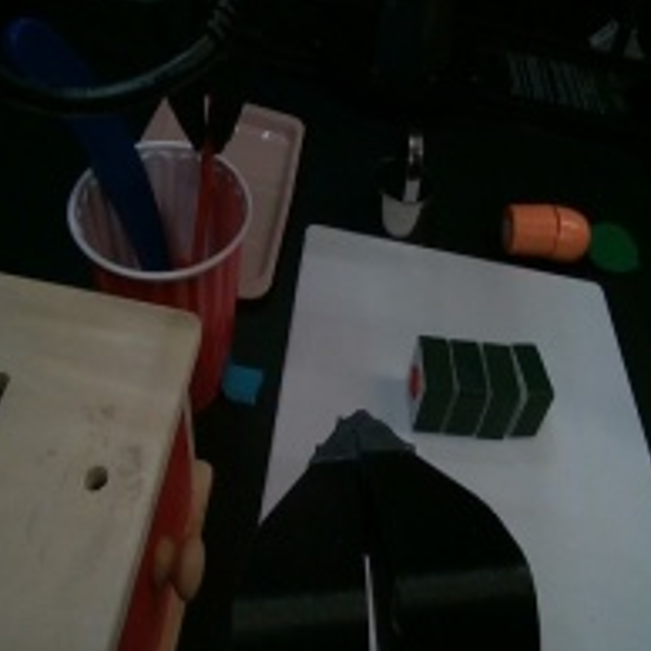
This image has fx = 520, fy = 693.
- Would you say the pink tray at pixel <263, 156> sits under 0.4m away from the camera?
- No
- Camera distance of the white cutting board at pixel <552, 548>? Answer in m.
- 0.306m
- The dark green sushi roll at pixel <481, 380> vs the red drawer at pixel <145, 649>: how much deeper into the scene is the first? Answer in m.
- 0.107m
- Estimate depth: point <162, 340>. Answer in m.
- 0.235m
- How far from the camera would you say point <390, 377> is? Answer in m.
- 0.371m
